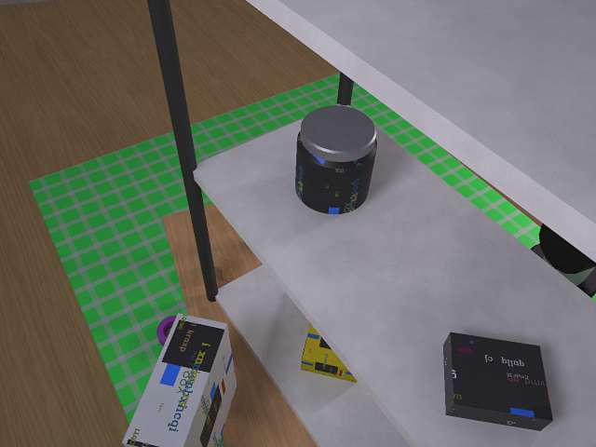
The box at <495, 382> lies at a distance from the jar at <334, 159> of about 25.8 cm.
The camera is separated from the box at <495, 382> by 42.3 cm.
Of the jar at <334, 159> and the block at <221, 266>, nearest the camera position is the jar.
